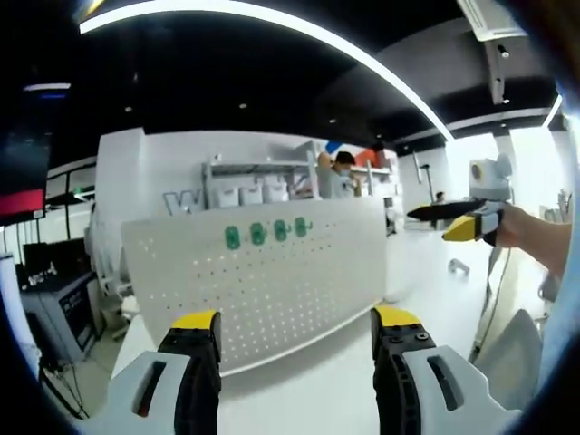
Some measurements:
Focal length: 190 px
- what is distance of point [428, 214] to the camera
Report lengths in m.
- 0.263 metres.
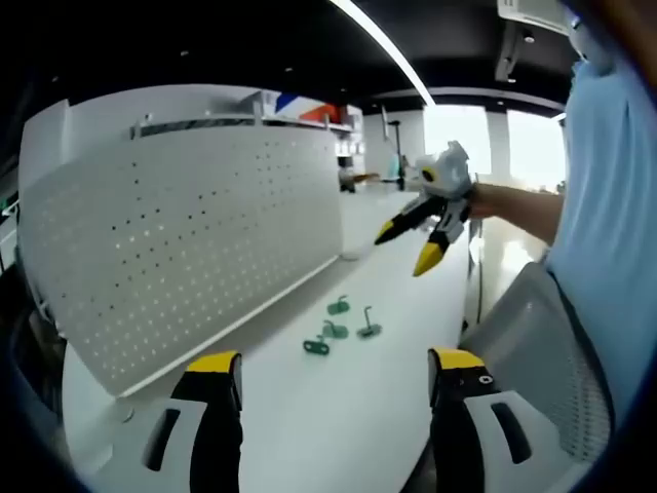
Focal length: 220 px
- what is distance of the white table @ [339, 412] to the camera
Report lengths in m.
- 0.220 metres.
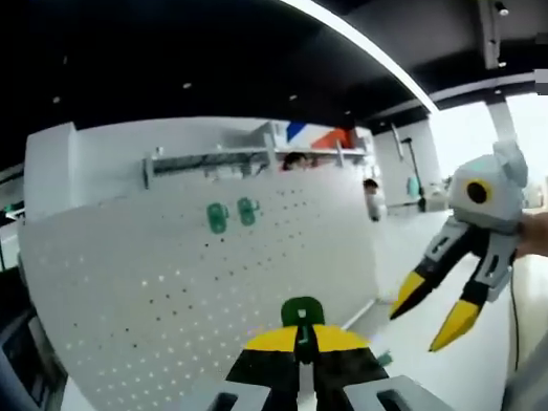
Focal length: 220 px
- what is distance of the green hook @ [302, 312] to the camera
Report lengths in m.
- 0.118 metres.
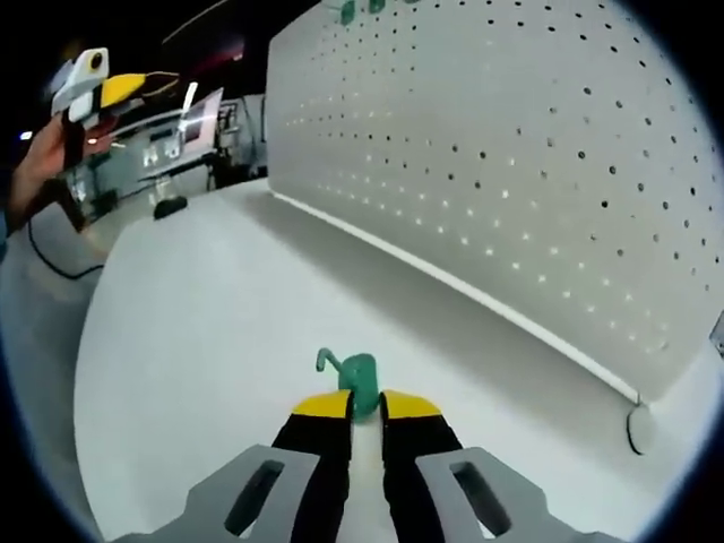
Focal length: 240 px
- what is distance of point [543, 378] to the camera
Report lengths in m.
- 0.134 metres.
